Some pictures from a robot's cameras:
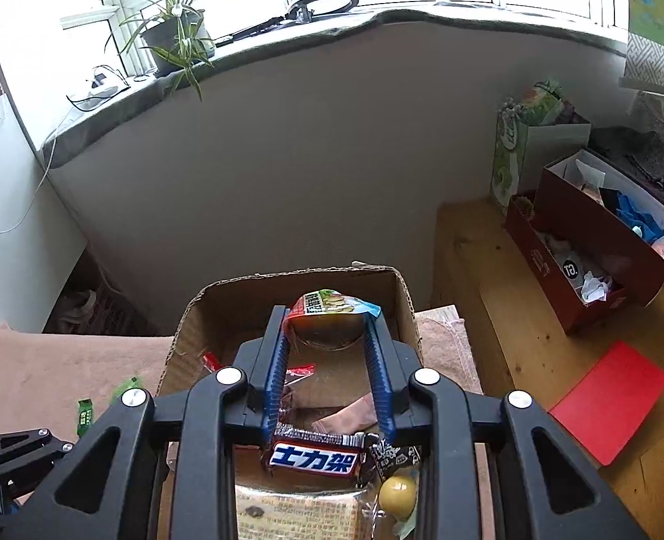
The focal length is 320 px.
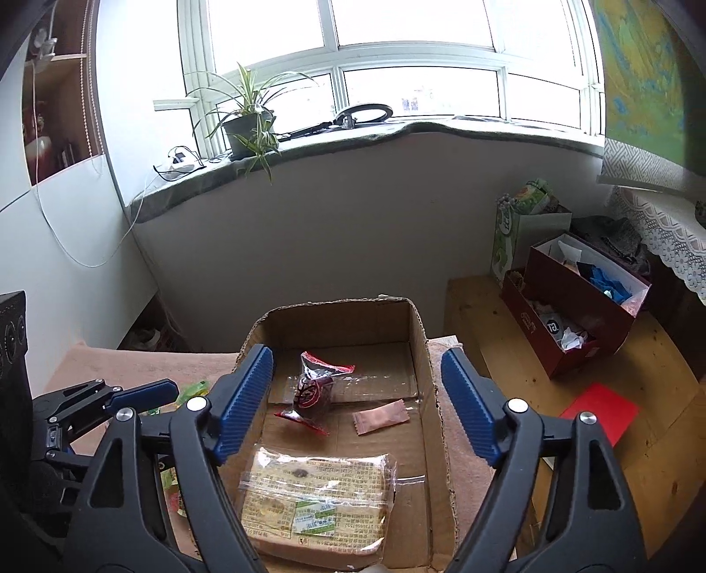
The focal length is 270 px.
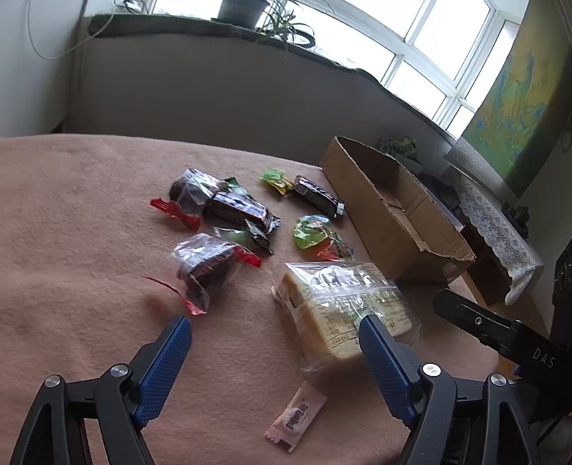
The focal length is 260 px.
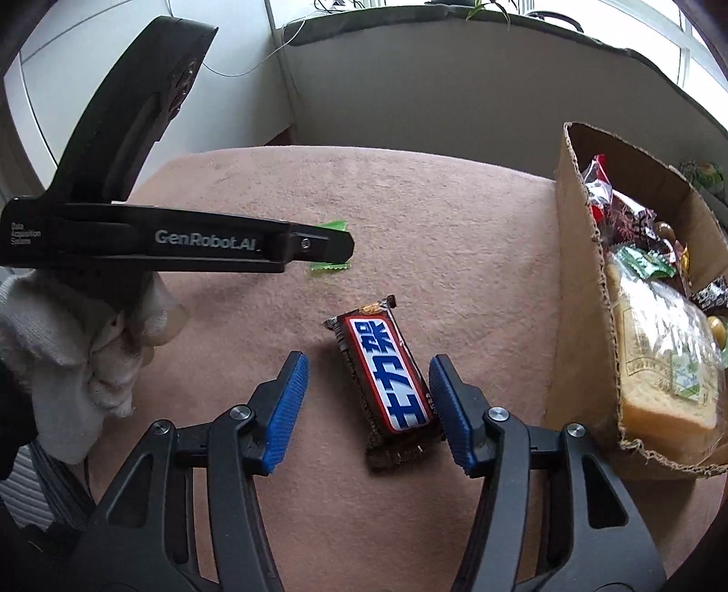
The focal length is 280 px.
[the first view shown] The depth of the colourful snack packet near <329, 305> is 4.5 inches.
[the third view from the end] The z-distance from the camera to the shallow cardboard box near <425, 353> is 8.5 inches.
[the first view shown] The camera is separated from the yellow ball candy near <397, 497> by 5.8 inches.
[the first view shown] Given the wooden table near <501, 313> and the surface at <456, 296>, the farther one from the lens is the surface at <456, 296>.
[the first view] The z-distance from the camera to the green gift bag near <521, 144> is 19.6 inches.
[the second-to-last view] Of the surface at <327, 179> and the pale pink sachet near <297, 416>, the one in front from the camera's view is the pale pink sachet near <297, 416>.
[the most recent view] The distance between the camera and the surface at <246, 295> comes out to 6.7 inches.
